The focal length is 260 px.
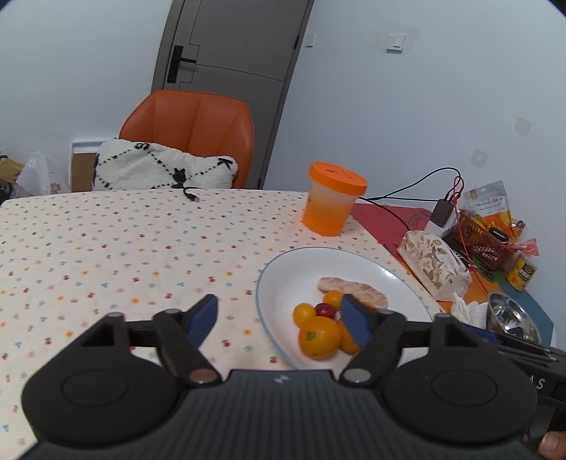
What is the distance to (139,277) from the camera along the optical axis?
260mm

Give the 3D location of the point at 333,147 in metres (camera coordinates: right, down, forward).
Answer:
(0.269, -0.457, 1.278)

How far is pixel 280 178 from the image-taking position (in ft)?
5.714

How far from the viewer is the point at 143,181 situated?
0.691m

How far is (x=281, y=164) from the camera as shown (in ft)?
5.637

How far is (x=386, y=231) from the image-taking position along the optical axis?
0.537 metres

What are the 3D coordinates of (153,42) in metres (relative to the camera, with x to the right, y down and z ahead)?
(-0.724, -1.101, 1.054)

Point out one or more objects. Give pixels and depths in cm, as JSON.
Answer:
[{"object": "dotted tabletop", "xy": [123, 244], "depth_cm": 29.8}]

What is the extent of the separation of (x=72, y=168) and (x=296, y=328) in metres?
1.589

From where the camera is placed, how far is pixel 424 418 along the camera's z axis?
40mm

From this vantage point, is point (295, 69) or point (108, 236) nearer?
point (108, 236)

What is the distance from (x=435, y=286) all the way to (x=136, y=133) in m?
0.910

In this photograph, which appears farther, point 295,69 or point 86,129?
point 295,69

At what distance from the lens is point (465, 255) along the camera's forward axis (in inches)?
22.54

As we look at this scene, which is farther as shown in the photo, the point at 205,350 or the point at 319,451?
the point at 205,350

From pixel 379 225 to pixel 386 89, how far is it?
761 millimetres

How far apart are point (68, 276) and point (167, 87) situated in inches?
56.80

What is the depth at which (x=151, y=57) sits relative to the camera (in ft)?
3.625
